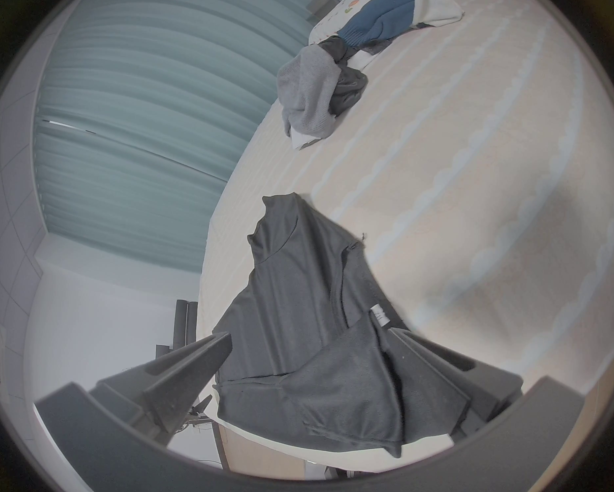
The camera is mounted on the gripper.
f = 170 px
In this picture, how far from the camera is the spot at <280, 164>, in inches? Around 17.4 inches
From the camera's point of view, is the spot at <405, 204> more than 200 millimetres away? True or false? False
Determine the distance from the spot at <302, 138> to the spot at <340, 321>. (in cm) Around 34.3 centimetres
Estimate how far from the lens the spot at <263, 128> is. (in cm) Around 85.7 centimetres
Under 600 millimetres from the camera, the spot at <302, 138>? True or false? True
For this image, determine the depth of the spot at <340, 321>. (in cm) Around 17.3 centimetres
